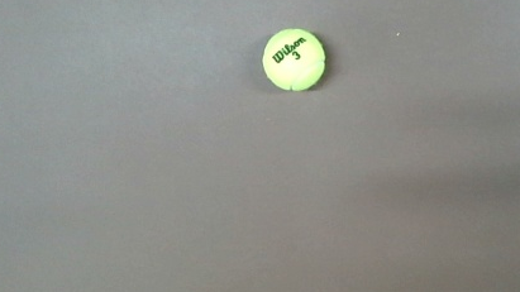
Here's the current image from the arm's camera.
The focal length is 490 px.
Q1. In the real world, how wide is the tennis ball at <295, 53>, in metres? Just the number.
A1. 0.066

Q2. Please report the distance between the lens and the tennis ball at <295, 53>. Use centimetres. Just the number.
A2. 52.1

